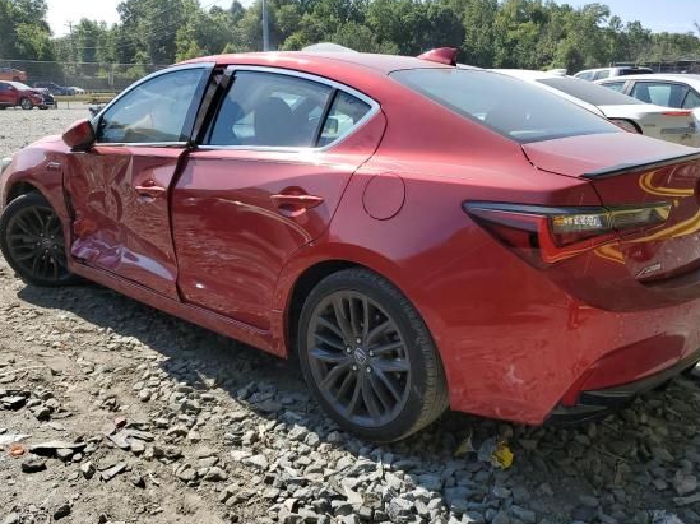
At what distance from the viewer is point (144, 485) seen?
253 cm

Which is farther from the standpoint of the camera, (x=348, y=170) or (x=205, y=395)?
(x=205, y=395)

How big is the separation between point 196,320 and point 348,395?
1.03m

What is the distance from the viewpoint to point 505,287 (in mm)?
2148

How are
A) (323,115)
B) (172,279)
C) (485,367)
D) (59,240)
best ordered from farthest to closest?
(59,240)
(172,279)
(323,115)
(485,367)

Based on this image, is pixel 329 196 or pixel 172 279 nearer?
pixel 329 196

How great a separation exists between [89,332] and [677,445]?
3282 mm

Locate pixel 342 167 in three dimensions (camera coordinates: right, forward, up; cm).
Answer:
(-3, 260, 38)

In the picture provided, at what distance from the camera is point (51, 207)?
443 cm

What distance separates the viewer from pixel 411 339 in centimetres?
242

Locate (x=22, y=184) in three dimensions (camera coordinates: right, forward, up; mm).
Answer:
(-2351, 4662, 558)

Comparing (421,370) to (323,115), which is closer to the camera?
(421,370)

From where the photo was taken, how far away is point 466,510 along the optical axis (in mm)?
2332

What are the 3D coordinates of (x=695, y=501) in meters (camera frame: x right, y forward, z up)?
(1.29, 2.37, -0.89)

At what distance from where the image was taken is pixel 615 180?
7.15 ft

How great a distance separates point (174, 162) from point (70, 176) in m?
1.20

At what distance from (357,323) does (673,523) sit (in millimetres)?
1360

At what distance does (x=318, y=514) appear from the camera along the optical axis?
2.34 m

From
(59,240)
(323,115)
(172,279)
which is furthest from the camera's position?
(59,240)

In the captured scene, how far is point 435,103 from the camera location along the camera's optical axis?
8.51 feet

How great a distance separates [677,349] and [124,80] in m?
57.9

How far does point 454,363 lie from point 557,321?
0.42m

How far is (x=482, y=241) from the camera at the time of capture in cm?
218
